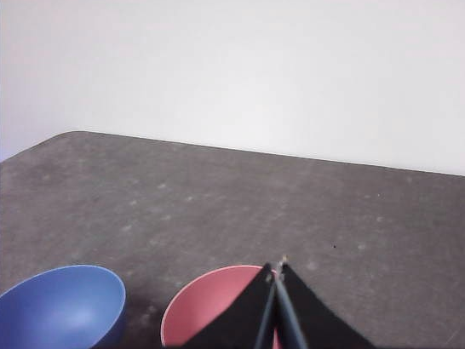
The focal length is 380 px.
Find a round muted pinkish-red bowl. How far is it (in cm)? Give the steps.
Position in the image: (213, 291)
Edge pixels: (160, 335), (244, 265)
Apparent size = √((244 - 160)² + (335 - 265)²) = 109 px
True size ≈ 11.6 cm
Depth = focal length · true size / apparent size = 380 · 11.6 / 109 = 40.4 cm
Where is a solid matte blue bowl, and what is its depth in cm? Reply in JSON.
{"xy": [66, 310], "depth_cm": 45.9}
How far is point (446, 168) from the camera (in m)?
0.76
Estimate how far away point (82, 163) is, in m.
0.85
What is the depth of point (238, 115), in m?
0.84
